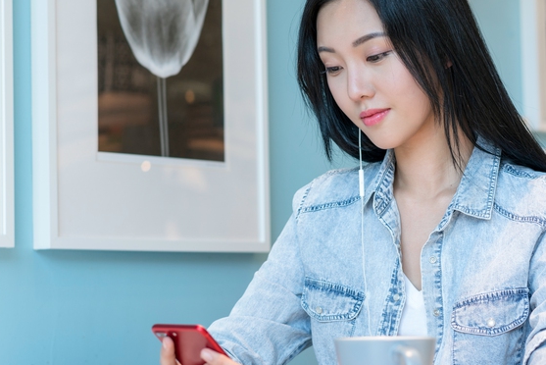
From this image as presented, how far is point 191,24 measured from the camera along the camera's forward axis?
1942 millimetres

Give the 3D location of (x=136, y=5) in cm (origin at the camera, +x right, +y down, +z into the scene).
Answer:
(-23, -30, 185)

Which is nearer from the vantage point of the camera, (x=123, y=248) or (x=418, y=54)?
(x=418, y=54)

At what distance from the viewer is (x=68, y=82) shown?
5.65 feet

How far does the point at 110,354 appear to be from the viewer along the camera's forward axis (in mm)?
1806

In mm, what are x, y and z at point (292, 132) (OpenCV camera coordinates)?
(39, -99, 2199)

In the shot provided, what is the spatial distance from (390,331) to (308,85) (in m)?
0.37

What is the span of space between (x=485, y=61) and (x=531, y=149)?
0.13 metres

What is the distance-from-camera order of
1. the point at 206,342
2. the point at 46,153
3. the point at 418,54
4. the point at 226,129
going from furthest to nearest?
the point at 226,129 > the point at 46,153 > the point at 418,54 > the point at 206,342

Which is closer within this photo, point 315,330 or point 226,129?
point 315,330

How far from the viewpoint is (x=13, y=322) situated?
5.43 ft

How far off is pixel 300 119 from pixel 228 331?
3.07 ft

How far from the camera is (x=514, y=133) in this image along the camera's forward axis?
4.56 ft

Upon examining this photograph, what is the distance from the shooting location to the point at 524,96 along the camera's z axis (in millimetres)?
2791

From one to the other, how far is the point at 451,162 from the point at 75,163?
0.61 m

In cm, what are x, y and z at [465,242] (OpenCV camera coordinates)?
(23, 7, 133)

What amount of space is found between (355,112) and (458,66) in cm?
14

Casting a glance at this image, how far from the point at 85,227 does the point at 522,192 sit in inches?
28.3

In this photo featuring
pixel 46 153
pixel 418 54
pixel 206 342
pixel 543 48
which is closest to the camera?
pixel 206 342

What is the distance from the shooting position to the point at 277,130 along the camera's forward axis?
216 cm

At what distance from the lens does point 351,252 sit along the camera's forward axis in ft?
4.65

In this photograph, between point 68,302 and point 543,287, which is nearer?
point 543,287

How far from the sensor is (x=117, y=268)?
1.82m
